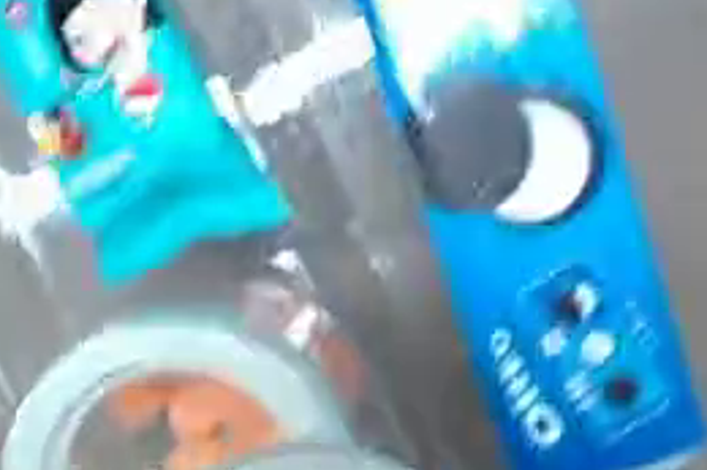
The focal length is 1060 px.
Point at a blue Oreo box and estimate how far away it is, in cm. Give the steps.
Pixel: (493, 88)
Opposite edges: (432, 229), (622, 166)
Span in the image = sqrt((622 - 432)^2 + (229 - 166)^2) = 200 px
Actual span ≈ 5.8 cm
Distance = focal length * actual span / span in the image = 1060 * 5.8 / 200 = 30.7 cm
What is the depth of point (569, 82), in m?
0.302
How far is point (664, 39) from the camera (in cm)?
38.0
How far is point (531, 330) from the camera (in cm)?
31.1
